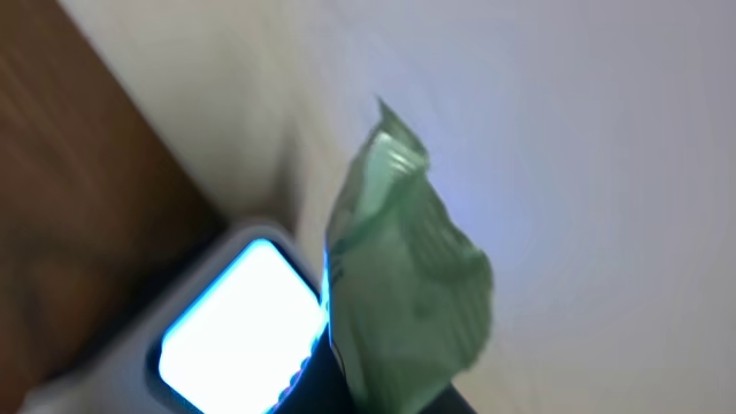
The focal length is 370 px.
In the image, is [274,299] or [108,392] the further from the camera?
[274,299]

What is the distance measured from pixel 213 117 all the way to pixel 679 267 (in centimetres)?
28.4

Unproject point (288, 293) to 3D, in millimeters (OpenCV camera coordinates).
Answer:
(-42, 49, 205)

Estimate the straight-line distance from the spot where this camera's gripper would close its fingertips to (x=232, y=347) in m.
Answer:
0.11

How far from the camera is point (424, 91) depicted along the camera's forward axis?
19.0 centimetres

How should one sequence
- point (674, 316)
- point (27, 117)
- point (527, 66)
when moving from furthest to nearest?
point (674, 316), point (27, 117), point (527, 66)

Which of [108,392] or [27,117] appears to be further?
[27,117]

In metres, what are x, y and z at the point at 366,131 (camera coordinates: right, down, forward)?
(0.001, -0.041, 0.211)

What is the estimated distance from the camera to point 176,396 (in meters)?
0.16

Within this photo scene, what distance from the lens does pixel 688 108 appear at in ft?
0.53

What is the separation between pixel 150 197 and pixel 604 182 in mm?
268

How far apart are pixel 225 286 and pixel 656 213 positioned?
219mm

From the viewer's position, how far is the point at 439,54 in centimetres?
17.8

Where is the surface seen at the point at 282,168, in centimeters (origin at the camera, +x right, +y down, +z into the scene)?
(-5.3, -2.4, 24.3)

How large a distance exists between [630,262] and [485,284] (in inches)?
3.21

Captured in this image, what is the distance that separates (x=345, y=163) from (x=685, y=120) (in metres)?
0.17

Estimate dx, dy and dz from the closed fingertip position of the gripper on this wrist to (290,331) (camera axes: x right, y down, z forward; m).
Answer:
(-0.040, 0.034, 0.109)

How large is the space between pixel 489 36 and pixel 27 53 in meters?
0.25

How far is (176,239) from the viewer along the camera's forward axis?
0.824ft

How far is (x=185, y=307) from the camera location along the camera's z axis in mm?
165

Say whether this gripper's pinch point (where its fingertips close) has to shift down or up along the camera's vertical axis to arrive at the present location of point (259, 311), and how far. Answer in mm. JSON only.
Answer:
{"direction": "down", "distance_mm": 19}

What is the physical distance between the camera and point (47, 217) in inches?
7.61

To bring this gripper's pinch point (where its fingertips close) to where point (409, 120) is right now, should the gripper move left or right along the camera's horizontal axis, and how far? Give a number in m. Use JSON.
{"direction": "right", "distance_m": 0.025}

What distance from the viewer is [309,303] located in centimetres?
21.6

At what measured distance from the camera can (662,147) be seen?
17.2cm

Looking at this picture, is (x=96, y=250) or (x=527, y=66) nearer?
(x=527, y=66)

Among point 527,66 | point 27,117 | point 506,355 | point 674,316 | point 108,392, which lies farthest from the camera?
point 506,355
